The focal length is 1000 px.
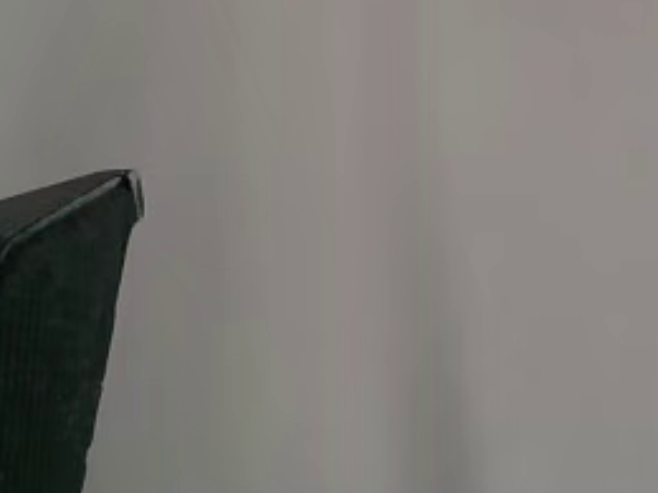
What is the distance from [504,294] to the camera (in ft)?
0.826

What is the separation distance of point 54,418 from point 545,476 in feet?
0.548

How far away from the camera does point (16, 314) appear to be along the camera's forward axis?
0.256 feet

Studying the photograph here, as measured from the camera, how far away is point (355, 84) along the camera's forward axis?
0.947 ft

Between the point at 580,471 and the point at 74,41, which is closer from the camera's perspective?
the point at 580,471

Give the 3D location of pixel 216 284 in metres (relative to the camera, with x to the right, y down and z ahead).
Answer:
(-0.028, 0.009, 0.265)

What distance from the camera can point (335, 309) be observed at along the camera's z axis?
0.842 feet

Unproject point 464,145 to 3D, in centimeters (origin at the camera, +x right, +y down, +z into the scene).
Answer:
(3.8, -2.8, 27.4)

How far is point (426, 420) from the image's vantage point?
0.241 m

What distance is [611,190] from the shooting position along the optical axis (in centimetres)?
26.1

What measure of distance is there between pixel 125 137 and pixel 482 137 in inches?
3.95

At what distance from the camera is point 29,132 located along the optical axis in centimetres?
29.3

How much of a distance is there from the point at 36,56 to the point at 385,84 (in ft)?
0.346

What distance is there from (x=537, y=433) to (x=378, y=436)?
3.7cm

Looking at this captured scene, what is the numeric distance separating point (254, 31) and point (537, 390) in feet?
0.452

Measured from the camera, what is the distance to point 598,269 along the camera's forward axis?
0.825 feet

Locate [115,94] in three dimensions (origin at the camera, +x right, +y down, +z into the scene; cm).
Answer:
(-6.2, -4.5, 29.6)

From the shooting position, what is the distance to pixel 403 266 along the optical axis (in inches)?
10.22

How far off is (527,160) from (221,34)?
0.102m
